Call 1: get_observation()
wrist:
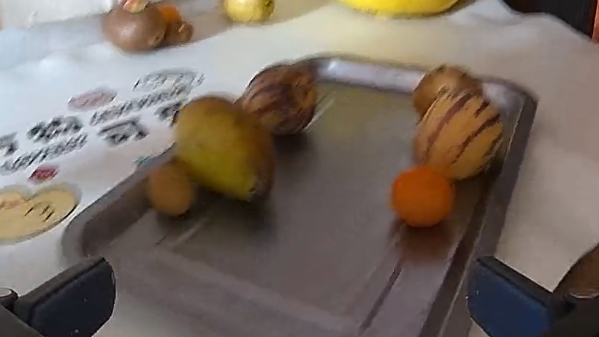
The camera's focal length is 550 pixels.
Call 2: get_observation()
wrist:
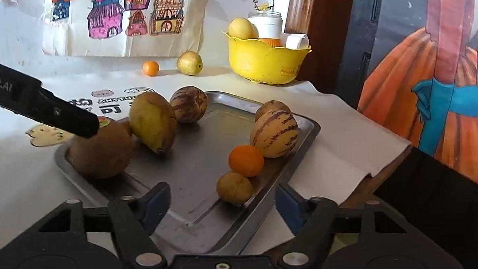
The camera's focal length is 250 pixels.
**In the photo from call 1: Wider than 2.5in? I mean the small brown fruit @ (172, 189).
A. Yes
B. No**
B

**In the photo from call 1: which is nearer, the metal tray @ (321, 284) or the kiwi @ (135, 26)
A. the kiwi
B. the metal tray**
B

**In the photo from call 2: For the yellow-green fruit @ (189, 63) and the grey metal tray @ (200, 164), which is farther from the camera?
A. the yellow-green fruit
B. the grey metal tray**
A

